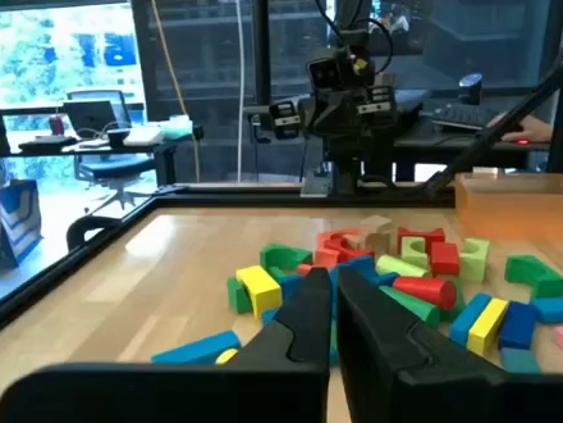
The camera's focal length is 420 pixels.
(1) Can you tell how far the spot at x=192, y=51 is from the camera? A rough figure will do.
Solution: Depth: 3.1 meters.
(2) How far back from the lens is the spot at x=333, y=140? A rough figure will do.
Solution: Roughly 0.7 meters from the viewpoint.
(3) Checking: how far is the spot at x=204, y=10 from my camera right now? A rough figure will do.
Solution: About 3.0 meters.
(4) Roughly how far is the spot at x=261, y=246 from the spot at x=204, y=10 in the actual scene? A rough figure will do.
Solution: I'd say 2.8 meters.
(5) Estimate the true distance between the spot at x=333, y=140 and the spot at x=192, y=51. A rough figure will do.
Solution: roughly 2.7 meters
(6) The spot at x=349, y=145 — depth? A rough figure will do.
Solution: 0.7 meters, roughly.
(7) How far is the spot at x=545, y=1 from me, looking through this camera? A rough figure will do.
Solution: Depth: 2.8 meters.
(8) How distant is the spot at x=545, y=1 from the spot at x=349, y=145? A rough figure will do.
Solution: Roughly 3.0 meters.
